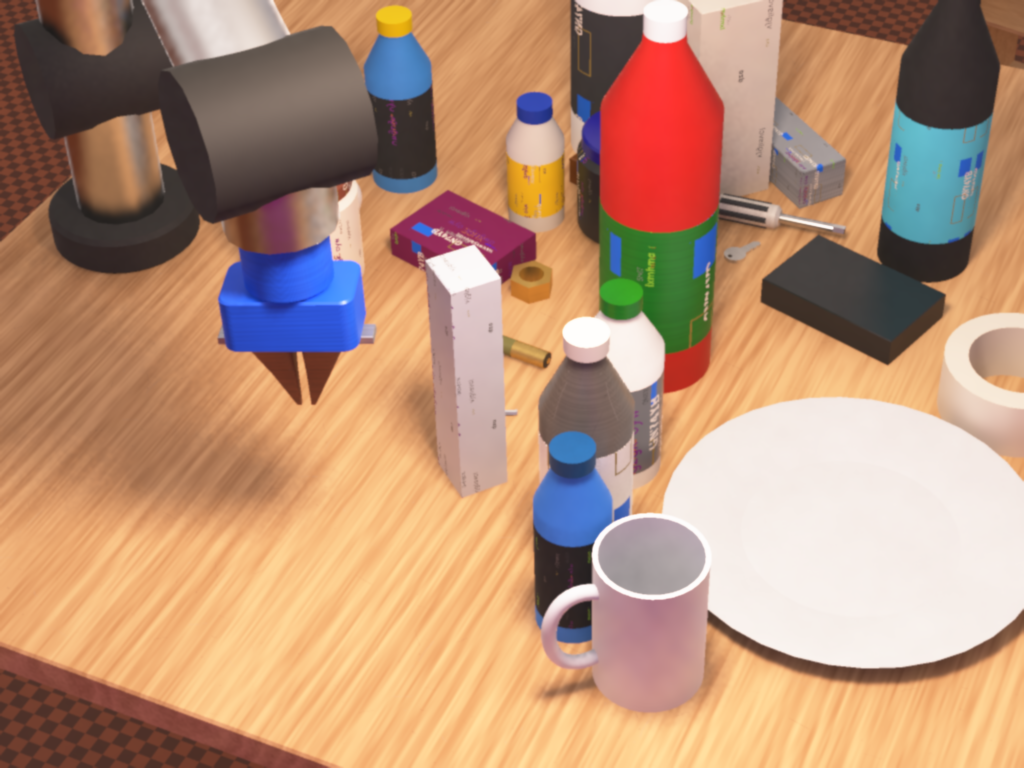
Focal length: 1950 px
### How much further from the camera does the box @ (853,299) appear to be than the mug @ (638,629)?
Roughly 1.1 ft

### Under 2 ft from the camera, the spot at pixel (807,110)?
No

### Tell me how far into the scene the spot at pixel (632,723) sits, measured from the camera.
Roughly 4.2 ft

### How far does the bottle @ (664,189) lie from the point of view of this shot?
Roughly 4.5 ft

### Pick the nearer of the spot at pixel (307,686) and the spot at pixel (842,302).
The spot at pixel (307,686)

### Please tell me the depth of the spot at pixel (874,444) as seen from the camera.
Roughly 4.8 ft

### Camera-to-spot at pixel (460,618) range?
Roughly 4.4 ft

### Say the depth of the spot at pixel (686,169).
Roughly 4.5 ft

